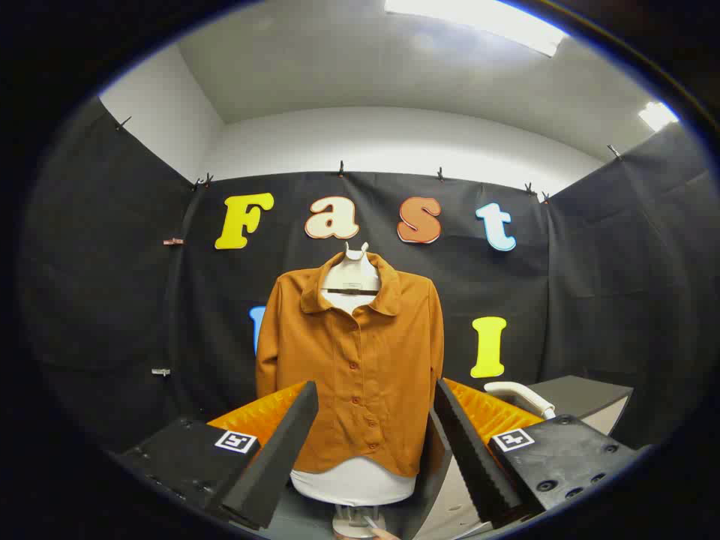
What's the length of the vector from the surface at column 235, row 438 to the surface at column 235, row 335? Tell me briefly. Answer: About 38.9 inches apart.
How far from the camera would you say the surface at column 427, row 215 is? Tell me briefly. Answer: Somewhere near 41.8 inches.
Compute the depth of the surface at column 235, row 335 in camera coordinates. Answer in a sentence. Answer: I'd estimate 35.3 inches.
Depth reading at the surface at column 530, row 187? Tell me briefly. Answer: Roughly 44.5 inches.
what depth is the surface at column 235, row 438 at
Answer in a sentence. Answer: The camera is 2.5 inches from the surface at column 235, row 438.
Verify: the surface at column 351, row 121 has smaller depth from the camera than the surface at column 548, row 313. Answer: No.
